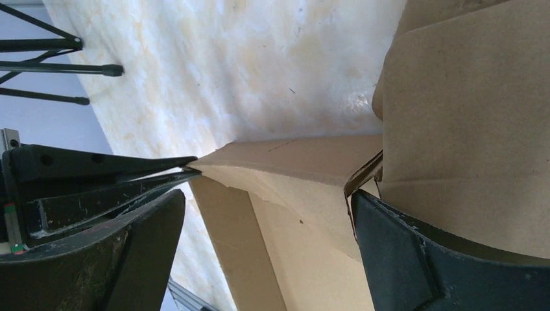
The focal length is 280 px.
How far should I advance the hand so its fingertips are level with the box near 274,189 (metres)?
0.021 metres more.
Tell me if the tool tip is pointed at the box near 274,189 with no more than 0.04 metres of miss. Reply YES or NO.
YES
